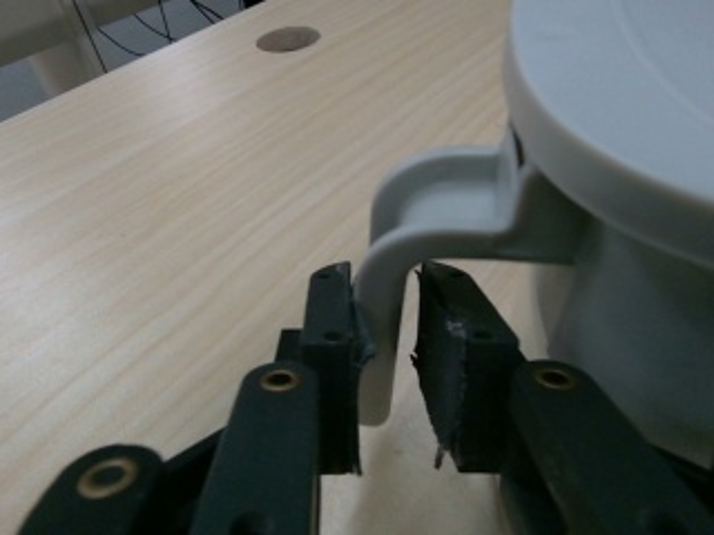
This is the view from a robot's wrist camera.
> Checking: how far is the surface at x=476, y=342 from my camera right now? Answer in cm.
7.6
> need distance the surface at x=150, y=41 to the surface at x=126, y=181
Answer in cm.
156.0
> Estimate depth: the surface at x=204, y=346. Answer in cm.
17.1
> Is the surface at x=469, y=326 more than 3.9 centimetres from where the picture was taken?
Yes
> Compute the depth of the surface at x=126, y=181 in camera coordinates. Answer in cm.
25.1
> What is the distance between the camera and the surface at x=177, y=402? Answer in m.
0.155
